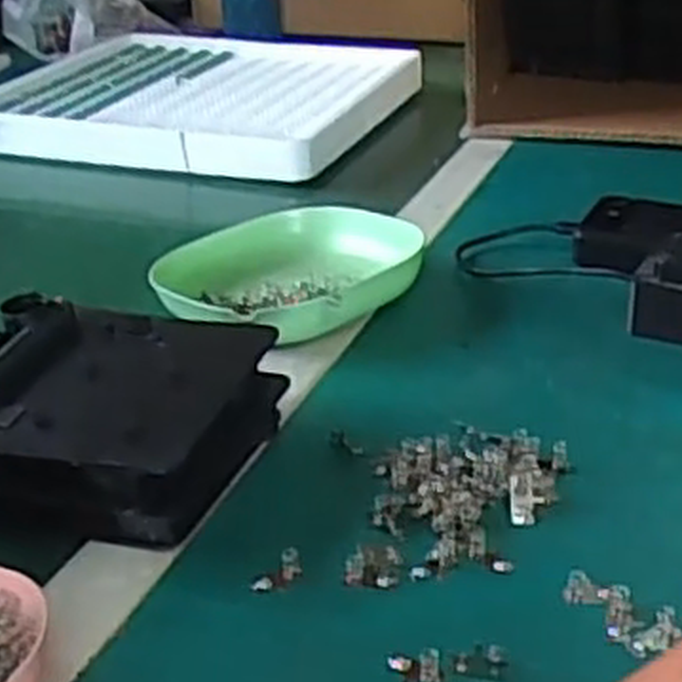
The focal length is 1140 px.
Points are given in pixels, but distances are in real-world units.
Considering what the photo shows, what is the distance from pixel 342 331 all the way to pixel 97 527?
0.630ft

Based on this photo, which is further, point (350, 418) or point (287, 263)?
point (287, 263)

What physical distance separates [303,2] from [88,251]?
58.2 cm

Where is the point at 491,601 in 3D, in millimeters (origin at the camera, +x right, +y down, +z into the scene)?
(56, 98, 429)

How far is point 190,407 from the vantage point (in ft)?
1.59

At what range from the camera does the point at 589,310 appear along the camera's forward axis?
617mm

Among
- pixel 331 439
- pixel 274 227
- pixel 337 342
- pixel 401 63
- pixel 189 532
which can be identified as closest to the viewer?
pixel 189 532

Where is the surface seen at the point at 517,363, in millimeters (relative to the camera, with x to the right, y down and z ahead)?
(91, 12, 585)

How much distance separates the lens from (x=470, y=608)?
1.395 feet

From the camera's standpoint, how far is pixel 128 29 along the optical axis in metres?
1.15

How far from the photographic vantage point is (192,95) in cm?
98.2

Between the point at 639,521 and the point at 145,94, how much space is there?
0.66 m

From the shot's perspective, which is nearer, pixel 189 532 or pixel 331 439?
pixel 189 532

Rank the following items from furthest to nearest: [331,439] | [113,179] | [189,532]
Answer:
[113,179]
[331,439]
[189,532]

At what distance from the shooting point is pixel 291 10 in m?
1.22

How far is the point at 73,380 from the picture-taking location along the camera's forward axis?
50.8cm

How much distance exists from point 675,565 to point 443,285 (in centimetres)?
25.9

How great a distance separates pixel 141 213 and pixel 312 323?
32.1cm

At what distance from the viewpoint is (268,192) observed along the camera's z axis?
84.7cm

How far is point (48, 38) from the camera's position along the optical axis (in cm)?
113.5

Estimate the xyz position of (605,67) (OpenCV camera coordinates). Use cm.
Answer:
(24.1, -25.0, 102.2)

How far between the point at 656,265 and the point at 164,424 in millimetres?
278

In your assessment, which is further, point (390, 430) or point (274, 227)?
point (274, 227)
